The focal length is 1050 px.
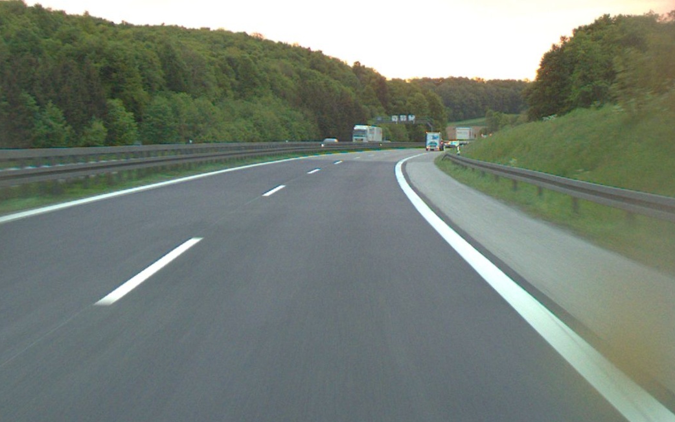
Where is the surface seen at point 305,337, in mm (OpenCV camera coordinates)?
(-246, 923, 8149)

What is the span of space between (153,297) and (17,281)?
6.02 ft

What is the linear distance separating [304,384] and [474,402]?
109 cm

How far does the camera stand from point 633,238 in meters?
14.9

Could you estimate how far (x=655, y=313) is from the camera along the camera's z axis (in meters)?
9.38

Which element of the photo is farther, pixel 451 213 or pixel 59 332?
pixel 451 213

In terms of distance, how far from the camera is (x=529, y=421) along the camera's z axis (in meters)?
5.82

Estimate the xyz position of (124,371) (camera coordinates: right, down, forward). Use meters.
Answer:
(-1.40, 1.00, 7.02)

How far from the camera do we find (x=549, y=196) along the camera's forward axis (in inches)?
903

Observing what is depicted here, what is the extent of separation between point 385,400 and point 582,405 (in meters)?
1.16

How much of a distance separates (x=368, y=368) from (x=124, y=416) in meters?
1.90

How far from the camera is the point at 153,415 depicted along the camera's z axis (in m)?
5.92

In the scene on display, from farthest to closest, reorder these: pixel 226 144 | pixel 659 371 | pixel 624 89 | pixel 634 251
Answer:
pixel 226 144 > pixel 624 89 > pixel 634 251 > pixel 659 371

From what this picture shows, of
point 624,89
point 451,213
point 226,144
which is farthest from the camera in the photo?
point 226,144

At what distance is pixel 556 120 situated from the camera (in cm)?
5443

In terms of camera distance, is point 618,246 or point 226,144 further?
point 226,144

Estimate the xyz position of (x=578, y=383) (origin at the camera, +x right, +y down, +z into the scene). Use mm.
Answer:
(1550, 1051, 6777)

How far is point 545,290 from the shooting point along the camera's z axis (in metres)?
10.8

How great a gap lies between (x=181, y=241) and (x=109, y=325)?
22.2 ft

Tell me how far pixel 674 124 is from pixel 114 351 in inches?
1011

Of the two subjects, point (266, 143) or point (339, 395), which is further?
point (266, 143)

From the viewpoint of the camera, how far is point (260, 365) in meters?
7.14

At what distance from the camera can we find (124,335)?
8.13 m
